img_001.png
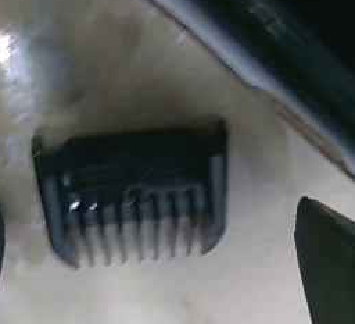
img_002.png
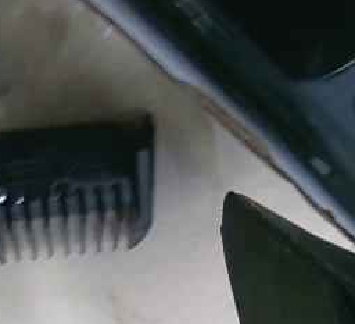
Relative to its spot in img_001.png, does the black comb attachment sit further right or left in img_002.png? Left.
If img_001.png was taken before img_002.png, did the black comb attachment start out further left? No.
